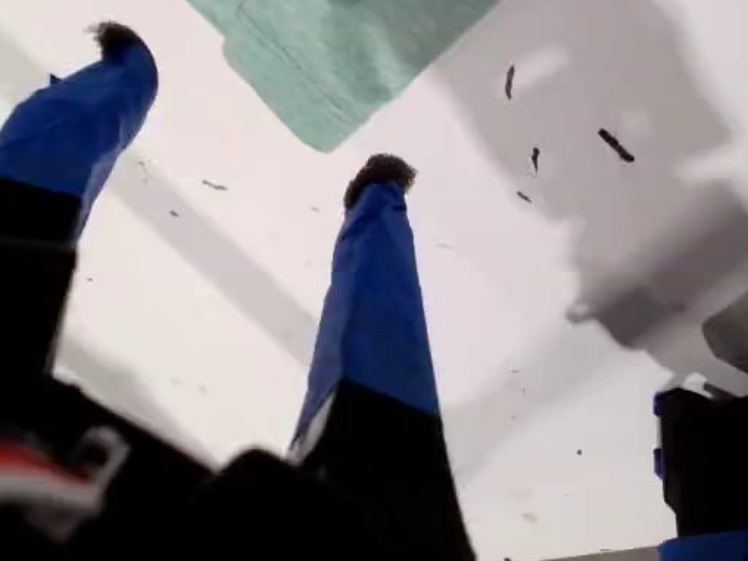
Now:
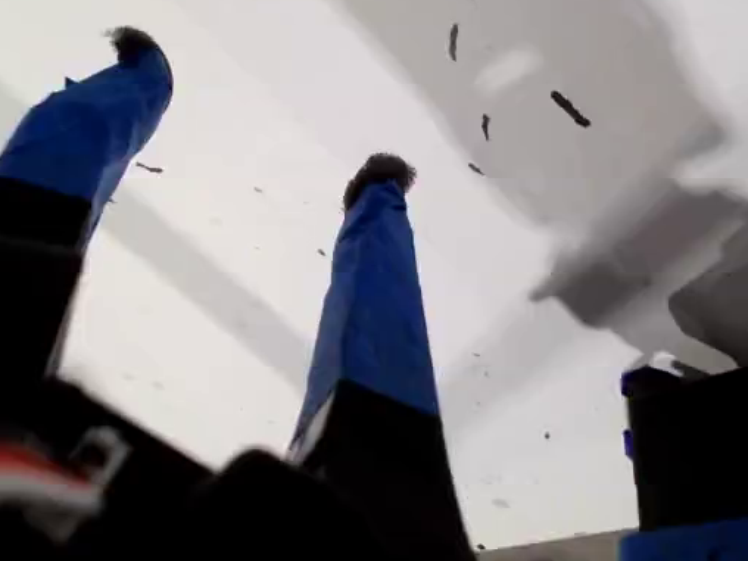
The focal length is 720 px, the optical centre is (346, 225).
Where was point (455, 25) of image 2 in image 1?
[512, 66]
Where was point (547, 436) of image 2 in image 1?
[579, 453]
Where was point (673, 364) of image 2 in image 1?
[704, 386]
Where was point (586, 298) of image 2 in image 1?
[623, 320]
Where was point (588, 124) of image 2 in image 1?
[632, 159]
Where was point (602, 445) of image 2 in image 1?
[631, 465]
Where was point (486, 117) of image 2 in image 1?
[536, 149]
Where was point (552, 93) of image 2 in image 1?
[600, 131]
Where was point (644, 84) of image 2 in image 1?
[685, 125]
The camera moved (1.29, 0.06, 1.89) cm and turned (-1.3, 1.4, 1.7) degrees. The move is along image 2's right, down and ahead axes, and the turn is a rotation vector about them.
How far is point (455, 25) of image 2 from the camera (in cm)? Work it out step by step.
Match in image 1: (512, 66)
Lens distortion: small
With the camera's turn undone = (512, 66) rotated by (1.3, -1.4, -1.7) degrees = (489, 45)
Parallax in x = 489 - 455 = 34 px
Pixels from centre = 489 - 346 = 143 px
Depth = (focal length × move right - pixels from centre × move ahead) / parallax = (720 × 1.29 - 143 × 1.89) / 34 = (928.8 - 270.27) / 34 = 658.53 / 34 = 19.4 cm
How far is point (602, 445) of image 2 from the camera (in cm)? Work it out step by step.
Match in image 1: (631, 465)
Lens distortion: small
With the camera's turn undone = (631, 465) rotated by (1.3, -1.4, -1.7) degrees = (616, 437)
Parallax in x = 616 - 602 = 14 px
Pixels from centre = 616 - 346 = 270 px
Depth = (focal length × move right - pixels from centre × move ahead) / parallax = (720 × 1.29 - 270 × 1.89) / 14 = (928.8 - 510.3) / 14 = 418.5 / 14 = 29.9 cm
